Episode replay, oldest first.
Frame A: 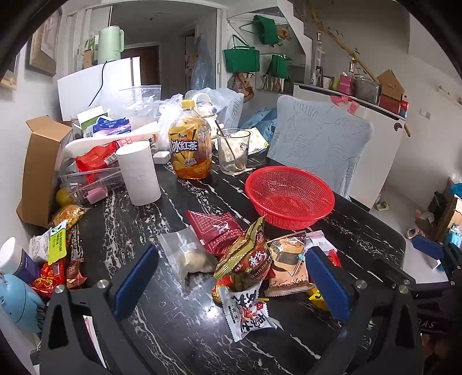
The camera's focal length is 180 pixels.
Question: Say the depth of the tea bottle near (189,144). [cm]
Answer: approximately 38.6cm

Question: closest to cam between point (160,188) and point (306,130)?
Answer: point (160,188)

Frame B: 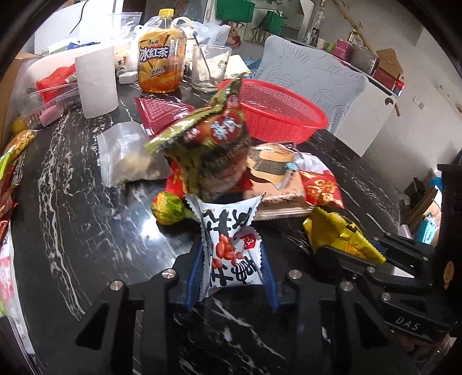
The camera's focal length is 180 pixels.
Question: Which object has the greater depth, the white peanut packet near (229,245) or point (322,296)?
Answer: the white peanut packet near (229,245)

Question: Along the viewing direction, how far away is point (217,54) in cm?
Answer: approximately 27.3cm

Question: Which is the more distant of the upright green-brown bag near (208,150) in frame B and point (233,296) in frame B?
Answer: point (233,296) in frame B

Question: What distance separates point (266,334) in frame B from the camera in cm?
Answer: approximately 10.0cm

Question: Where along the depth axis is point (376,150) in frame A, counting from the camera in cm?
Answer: approximately 112.4cm

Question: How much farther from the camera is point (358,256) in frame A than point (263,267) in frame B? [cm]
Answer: 16.5cm

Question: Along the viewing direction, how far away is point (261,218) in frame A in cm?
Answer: approximately 19.0cm

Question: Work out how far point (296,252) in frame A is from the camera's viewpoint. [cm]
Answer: approximately 23.8cm

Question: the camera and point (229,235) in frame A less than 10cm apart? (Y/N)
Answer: N

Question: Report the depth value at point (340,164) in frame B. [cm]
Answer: approximately 26.2cm

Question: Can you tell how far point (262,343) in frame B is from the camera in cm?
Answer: approximately 9.5cm

